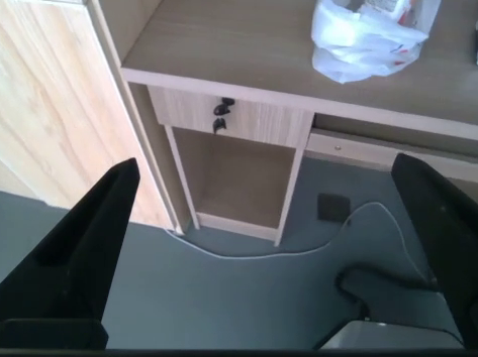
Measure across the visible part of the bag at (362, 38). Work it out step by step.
Actual span ~ 15.7 cm
Opposite edges: (312, 38), (425, 38)
Span in the image = 425 - 312 = 113 px
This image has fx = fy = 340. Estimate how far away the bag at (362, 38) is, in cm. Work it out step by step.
Distance = focal length * actual span / span in the image = 340 * 15.7 / 113 = 47.2 cm
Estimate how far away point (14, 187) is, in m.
1.08
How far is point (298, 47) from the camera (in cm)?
56.9
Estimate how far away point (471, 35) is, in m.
0.59
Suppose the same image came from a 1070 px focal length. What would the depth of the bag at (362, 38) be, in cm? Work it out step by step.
Distance = focal length * actual span / span in the image = 1070 * 15.7 / 113 = 148.7 cm
